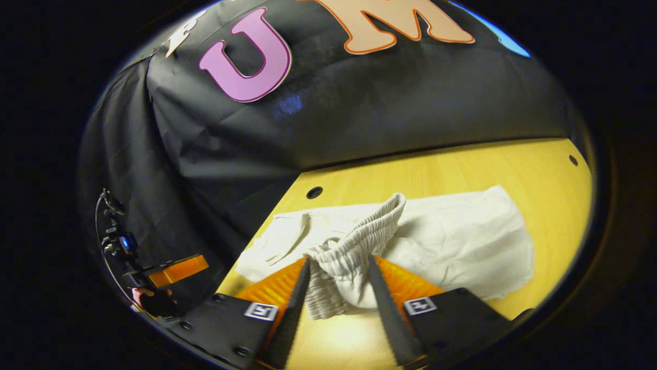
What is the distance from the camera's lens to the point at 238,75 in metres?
0.348

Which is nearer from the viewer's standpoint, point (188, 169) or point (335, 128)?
point (335, 128)

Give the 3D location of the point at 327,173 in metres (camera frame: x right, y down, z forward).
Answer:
(-0.004, -0.044, 0.567)

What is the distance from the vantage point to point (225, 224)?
0.808m

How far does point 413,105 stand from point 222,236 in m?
1.034

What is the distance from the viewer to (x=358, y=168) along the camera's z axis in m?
0.518

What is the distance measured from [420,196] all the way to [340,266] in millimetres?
280

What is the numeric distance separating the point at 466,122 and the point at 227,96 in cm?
68.3

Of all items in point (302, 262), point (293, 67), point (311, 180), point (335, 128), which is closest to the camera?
point (302, 262)

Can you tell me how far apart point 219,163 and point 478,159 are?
0.907m

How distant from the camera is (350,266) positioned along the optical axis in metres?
0.131

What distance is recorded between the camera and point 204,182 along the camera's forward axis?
677 mm

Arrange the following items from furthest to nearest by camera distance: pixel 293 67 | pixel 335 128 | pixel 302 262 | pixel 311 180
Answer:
pixel 311 180
pixel 335 128
pixel 293 67
pixel 302 262

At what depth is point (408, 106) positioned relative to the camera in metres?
0.337

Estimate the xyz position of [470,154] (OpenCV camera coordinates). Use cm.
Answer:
(38.2, -9.6, 34.8)

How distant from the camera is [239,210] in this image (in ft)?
2.588

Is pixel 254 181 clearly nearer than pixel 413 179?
No

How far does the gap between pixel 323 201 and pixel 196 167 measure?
63.3cm

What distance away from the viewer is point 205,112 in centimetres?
45.7

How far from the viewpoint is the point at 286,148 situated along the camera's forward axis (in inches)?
20.76

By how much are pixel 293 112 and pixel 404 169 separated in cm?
34.1

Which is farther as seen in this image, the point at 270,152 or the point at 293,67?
the point at 270,152

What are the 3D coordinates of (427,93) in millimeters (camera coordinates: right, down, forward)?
(223, -238, 297)
